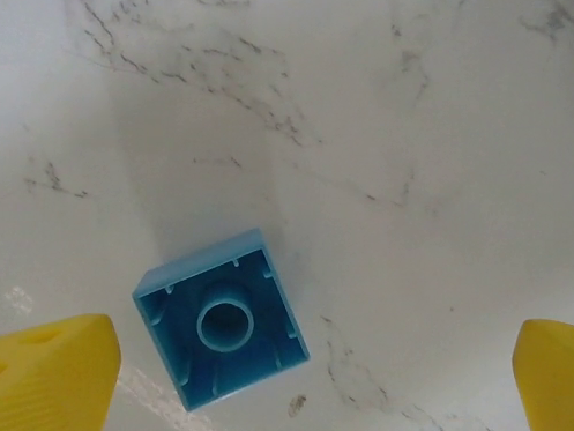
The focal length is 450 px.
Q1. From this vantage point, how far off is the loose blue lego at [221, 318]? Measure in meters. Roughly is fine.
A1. Around 0.11 meters

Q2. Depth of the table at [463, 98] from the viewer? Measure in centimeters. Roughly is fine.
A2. Around 13 centimeters

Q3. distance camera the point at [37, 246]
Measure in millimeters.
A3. Around 120 millimeters

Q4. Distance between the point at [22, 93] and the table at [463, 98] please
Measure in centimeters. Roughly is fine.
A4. Around 12 centimeters

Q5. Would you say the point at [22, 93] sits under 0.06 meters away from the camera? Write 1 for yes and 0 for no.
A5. 0

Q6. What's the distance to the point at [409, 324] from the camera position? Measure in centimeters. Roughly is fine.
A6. Around 14 centimeters

